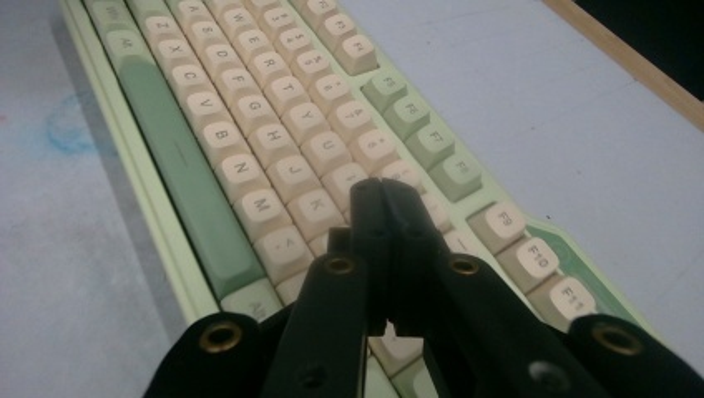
What's the depth to point (268, 52), in cm?
Looks like 18.1 cm.
Quick check: how far is point (224, 120) from point (490, 160), in cm?
Somewhere around 15.5 cm.
Can you tell how far point (538, 276) is from the camera, in cm?
It's 13.8 cm away.
If you stretched a string from point (538, 276) straight to point (268, 52), how long would it be, in cm?
I'd say 16.0 cm.
Depth-wise, which is further back, point (490, 160) or point (384, 251)?
Point (490, 160) is more distant.
In this picture, how far from the camera is point (570, 105), in cm?
Approximately 27.1 cm.
